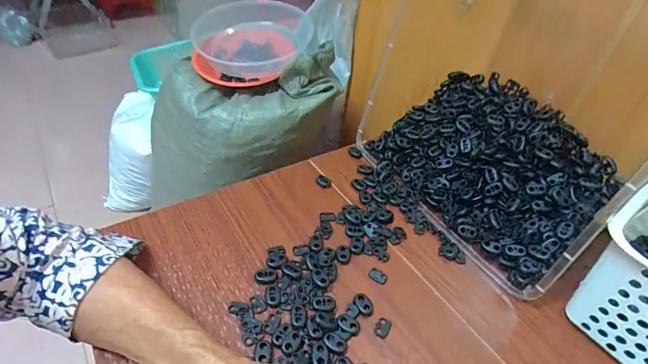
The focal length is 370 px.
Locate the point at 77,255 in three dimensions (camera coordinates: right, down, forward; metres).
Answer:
(-0.200, 0.059, 0.301)

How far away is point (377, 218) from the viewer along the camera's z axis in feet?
1.458

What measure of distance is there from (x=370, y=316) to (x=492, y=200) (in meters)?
0.213

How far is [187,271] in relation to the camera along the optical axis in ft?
1.227

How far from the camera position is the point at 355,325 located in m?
0.337

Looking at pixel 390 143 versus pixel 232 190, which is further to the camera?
pixel 390 143

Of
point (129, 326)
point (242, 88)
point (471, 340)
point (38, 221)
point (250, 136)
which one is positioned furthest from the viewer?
point (242, 88)

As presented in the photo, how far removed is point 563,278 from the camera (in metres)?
0.382

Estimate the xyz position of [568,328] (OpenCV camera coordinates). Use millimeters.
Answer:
(240, 144, 365)

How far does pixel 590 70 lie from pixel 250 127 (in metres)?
0.534

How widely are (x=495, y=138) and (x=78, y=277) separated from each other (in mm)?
476

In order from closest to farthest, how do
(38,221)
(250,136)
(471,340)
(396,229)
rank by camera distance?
1. (38,221)
2. (471,340)
3. (396,229)
4. (250,136)

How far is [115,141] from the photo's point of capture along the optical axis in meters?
1.069

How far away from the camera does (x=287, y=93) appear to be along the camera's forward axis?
30.95 inches

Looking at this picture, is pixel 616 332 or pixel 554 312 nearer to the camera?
pixel 616 332

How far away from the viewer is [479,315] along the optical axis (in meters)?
0.365

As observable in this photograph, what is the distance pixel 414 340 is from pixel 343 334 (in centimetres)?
6.6

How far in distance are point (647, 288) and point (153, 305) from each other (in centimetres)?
38.5

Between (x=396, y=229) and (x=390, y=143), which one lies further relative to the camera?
(x=390, y=143)

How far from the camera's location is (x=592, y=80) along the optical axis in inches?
19.74

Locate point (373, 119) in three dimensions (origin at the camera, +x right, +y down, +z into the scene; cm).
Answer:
(11.8, -15.0, 88.6)

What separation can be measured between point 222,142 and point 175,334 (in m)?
0.462

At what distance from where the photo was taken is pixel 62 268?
29.4cm
